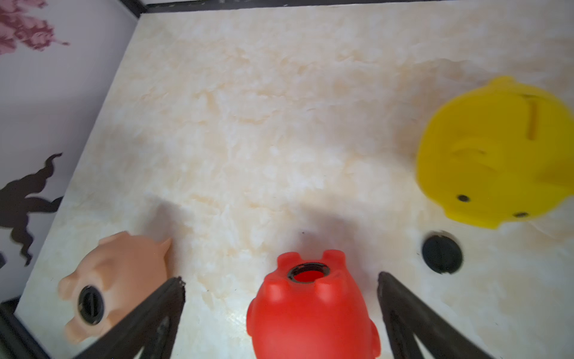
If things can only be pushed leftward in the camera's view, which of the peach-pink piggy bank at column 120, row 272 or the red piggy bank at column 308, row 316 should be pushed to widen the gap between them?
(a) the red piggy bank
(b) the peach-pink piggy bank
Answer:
(b)
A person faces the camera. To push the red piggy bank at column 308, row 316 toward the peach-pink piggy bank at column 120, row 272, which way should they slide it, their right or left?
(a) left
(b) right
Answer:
(b)
